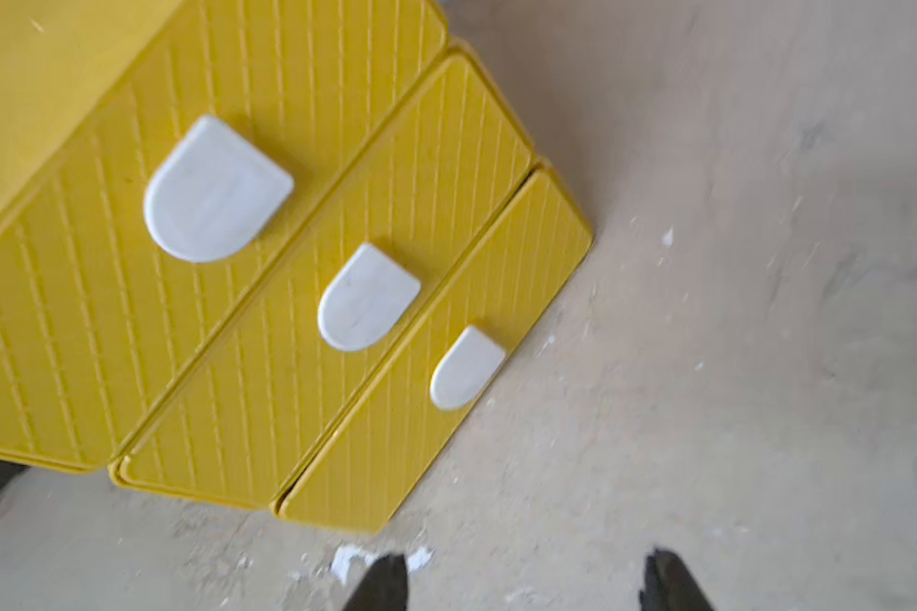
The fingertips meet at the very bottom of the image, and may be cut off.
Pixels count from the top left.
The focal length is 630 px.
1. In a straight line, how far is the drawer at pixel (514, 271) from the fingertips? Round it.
21 cm
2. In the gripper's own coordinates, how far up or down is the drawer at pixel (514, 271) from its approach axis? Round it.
7 cm down
